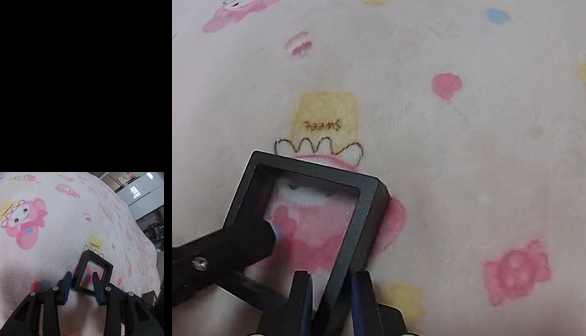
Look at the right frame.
- What's the depth of the point at (481, 84) in this frame? Say it as you would aloud.
- sixteen centimetres
- camera to the pink blanket at (466, 38) distance pls
Say it as you would aloud.
- eighteen centimetres
- What's the 3D distance the pink blanket at (466, 38) to the point at (559, 96)? Say it as you would aloud.
- six centimetres
- Estimate how far from the lens the point at (188, 176) is. Say it as you would aloud.
- sixteen centimetres
- The point at (585, 227) — depth? Say it as you would aloud.
- twelve centimetres
